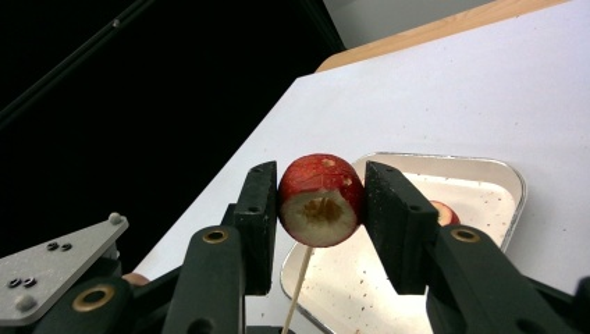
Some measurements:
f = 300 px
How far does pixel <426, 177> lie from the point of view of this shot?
The depth is 0.247 m.
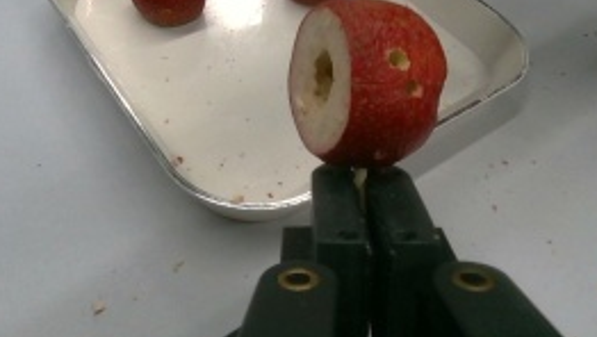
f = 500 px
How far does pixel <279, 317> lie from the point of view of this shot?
The depth is 0.063 m.
